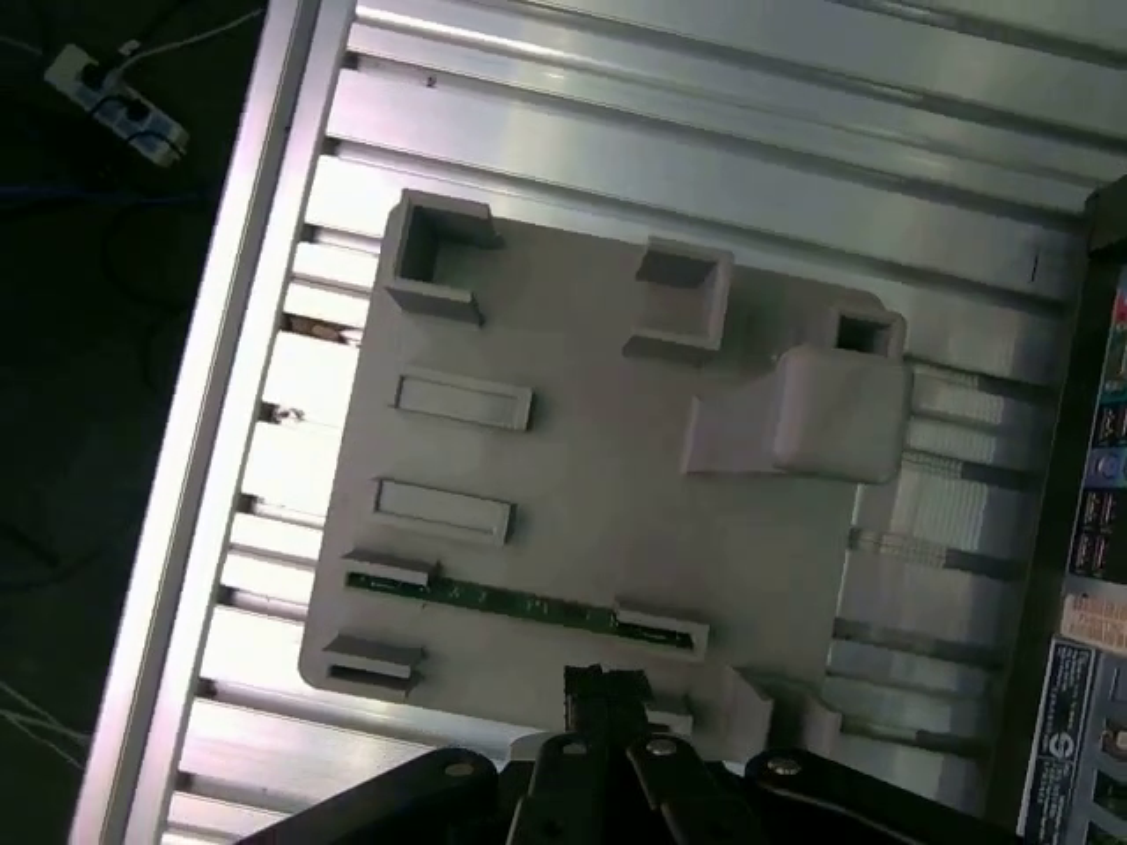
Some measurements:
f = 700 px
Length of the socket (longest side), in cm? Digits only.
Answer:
23.0
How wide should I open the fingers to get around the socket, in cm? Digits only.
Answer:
7.3
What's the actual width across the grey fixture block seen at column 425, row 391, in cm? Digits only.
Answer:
1.7
